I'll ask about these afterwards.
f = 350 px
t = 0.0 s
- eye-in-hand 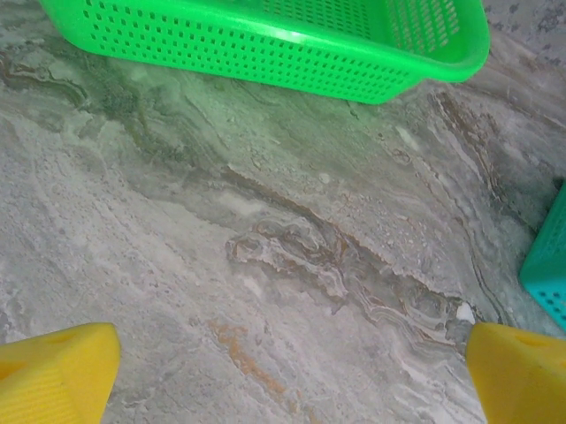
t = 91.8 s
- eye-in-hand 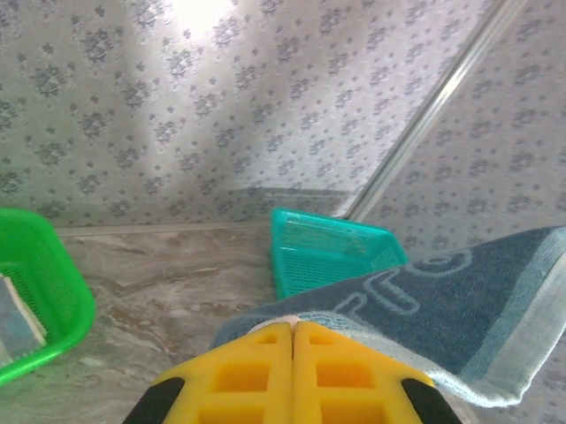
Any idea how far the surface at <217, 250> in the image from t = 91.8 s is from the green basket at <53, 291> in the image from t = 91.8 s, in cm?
32.4
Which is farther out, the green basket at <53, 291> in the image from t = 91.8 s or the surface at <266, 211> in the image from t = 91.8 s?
surface at <266, 211> in the image from t = 91.8 s
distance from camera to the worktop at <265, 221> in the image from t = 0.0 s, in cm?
27.8
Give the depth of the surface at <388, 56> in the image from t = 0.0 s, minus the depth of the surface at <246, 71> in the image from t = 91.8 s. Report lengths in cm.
-36.1
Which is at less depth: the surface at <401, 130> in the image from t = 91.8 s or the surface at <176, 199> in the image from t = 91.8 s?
surface at <176, 199> in the image from t = 91.8 s
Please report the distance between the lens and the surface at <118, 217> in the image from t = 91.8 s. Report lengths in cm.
72.2
